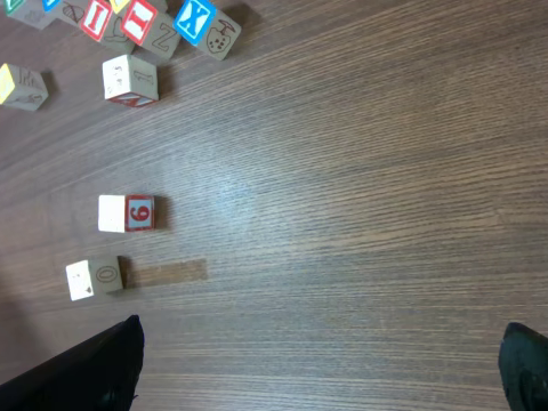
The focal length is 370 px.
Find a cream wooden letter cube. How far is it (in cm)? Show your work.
Pixel: (17, 83)
Opposite edges: (14, 106), (24, 69)
Span in pixels = sqrt((24 - 14)^2 + (106 - 69)^2) = 38 px
Actual span: about 3.8 cm
Depth = focal length * actual span / span in pixels = 370 * 3.8 / 38 = 37.0 cm
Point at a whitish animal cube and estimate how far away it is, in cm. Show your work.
Pixel: (128, 73)
Opposite edges: (127, 55), (132, 107)
Span in pixels = sqrt((132 - 127)^2 + (107 - 55)^2) = 52 px
Actual span: about 4.3 cm
Depth = focal length * actual span / span in pixels = 370 * 4.3 / 52 = 30.6 cm
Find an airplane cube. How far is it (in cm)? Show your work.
Pixel: (126, 210)
Opposite edges: (126, 195), (126, 231)
Span in pixels = 231 - 195 = 36 px
Actual span: about 2.8 cm
Depth = focal length * actual span / span in pixels = 370 * 2.8 / 36 = 28.8 cm
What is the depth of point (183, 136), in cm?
30.1
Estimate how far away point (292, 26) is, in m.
0.263
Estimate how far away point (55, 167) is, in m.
0.366
